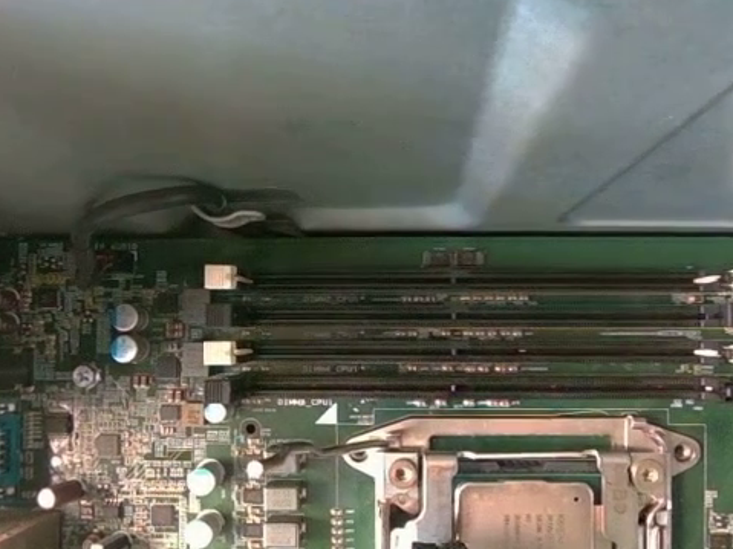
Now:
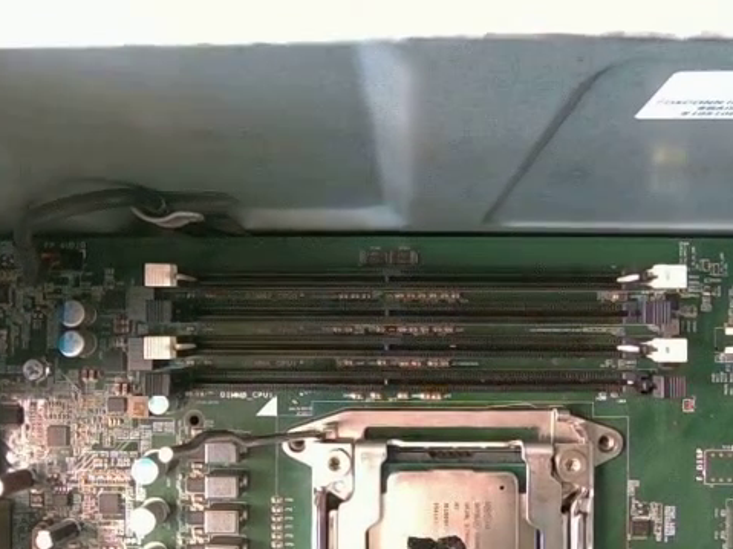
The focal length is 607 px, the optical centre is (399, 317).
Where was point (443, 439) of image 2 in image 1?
[513, 449]
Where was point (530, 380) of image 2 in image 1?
[603, 386]
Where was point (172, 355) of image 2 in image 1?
[232, 361]
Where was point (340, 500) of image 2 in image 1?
[404, 513]
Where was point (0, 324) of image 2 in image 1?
[49, 329]
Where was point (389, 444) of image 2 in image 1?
[459, 456]
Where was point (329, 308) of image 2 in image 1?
[392, 311]
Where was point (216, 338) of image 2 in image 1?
[274, 343]
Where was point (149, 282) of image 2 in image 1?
[208, 284]
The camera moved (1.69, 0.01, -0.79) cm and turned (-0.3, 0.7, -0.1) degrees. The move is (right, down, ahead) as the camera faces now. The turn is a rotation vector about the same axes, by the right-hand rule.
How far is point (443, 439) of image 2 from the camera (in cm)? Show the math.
Match in image 1: (513, 449)
Lens distortion: small
Corrected for the turn = (513, 449) rotated by (0.3, -0.7, 0.1) degrees = (505, 446)
Disparity in x = 505 − 443 = 62 px
Pixels from centre = 505 − 399 = 106 px
Depth = (focal length × move right − pixels from centre × move ahead) / disparity = (607 × 1.69 − 106 × (-0.79)) / 62 = (1025.83 − (-83.74)) / 62 = 1109.57 / 62 = 17.9 cm
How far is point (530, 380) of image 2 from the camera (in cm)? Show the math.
Match in image 1: (603, 386)
Lens distortion: small
Corrected for the turn = (603, 386) rotated by (0.3, -0.7, 0.1) degrees = (595, 383)
Disparity in x = 595 − 530 = 65 px
Pixels from centre = 595 − 399 = 196 px
Depth = (focal length × move right − pixels from centre × move ahead) / disparity = (607 × 1.69 − 196 × (-0.79)) / 65 = (1025.83 − (-154.84)) / 65 = 1180.67 / 65 = 18.2 cm
